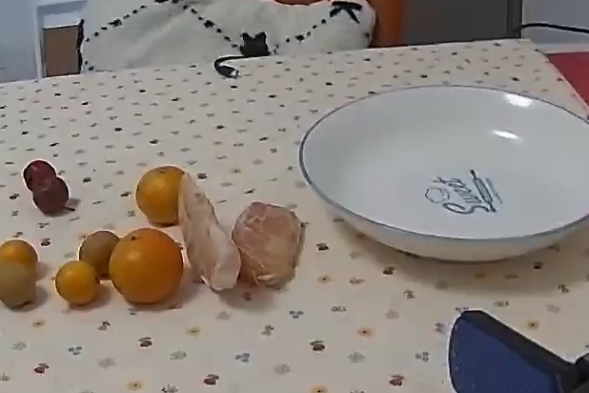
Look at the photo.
<question>Depth of the big orange at x=148, y=260 from the viewer?
[a] 0.081 meters [b] 0.178 meters [c] 0.037 meters [d] 0.389 meters</question>
<answer>[d]</answer>
<question>Depth of the white plate from the viewer?
[a] 0.936 meters [b] 0.249 meters [c] 0.482 meters [d] 1.818 meters</question>
<answer>[c]</answer>
<question>How wide do my fingers need to spread to hold the big orange at x=148, y=260?
[a] 0.069 meters [b] 0.042 meters</question>
<answer>[b]</answer>
